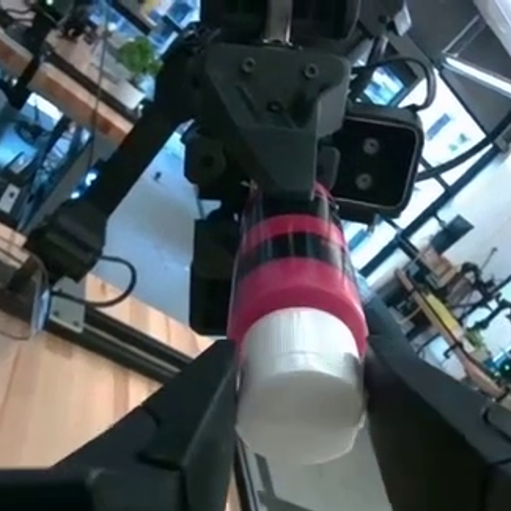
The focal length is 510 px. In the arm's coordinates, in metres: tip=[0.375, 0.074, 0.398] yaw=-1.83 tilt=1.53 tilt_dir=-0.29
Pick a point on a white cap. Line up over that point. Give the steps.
White cap: at (296, 414)
Going straight down, the gripper lands at: (311, 366)
Error right in the picture ≈ -0.001 m
Error up in the picture ≈ -0.013 m
Picture right, in the arm's axes = (cos(yaw), sin(yaw)) = (cos(-1.83), sin(-1.83)) = (-0.256, -0.967)
Picture up, in the arm's axes = (-sin(yaw), cos(yaw)) = (0.967, -0.256)
Move = error right · picture right + error up · picture up = -0.001 · (-0.256, -0.967) + (-0.013) · (0.967, -0.256) = (-0.012, 0.004) m
New position = tip + move = (0.375, 0.074) + (-0.012, 0.004) = (0.363, 0.078) m
Distance to move = √((-0.012)² + 0.004²) = 0.013 m
Lined up before the move (within 0.02 m)? 0.013 < 0.02, so yes
